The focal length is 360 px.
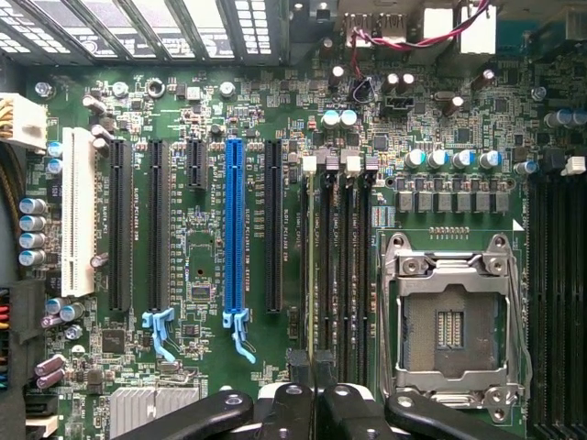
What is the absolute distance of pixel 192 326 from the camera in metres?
0.20

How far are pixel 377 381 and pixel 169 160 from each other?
0.17 metres

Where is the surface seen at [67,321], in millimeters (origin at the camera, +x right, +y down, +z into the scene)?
(-120, 52, 190)

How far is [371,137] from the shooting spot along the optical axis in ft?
0.65

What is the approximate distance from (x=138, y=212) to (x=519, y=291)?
8.38 inches

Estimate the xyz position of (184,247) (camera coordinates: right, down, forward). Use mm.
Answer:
(-59, 12, 196)

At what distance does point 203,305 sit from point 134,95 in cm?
12.1

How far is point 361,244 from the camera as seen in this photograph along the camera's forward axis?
19.5 centimetres

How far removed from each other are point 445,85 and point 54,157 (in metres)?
0.21

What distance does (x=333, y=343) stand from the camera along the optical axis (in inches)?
7.62

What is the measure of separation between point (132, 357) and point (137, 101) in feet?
0.46

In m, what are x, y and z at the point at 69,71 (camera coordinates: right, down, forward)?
(-0.122, -0.084, 0.196)

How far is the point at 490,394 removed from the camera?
0.19 m

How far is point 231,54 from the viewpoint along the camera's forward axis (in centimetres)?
18.5

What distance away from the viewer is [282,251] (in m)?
0.19

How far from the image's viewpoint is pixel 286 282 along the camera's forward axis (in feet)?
0.64

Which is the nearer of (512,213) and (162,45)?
(162,45)

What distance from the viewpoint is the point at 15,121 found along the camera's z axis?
0.568 ft

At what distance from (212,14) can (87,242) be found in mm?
129
